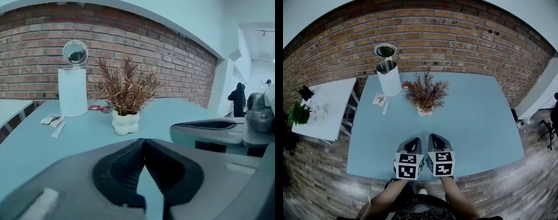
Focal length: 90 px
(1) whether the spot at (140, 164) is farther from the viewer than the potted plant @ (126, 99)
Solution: no
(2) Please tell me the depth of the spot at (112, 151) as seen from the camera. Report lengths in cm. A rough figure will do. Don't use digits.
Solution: eight centimetres
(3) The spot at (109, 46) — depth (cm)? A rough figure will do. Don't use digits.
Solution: fifty-one centimetres
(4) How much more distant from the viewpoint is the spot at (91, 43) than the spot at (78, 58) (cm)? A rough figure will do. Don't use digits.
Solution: eight centimetres
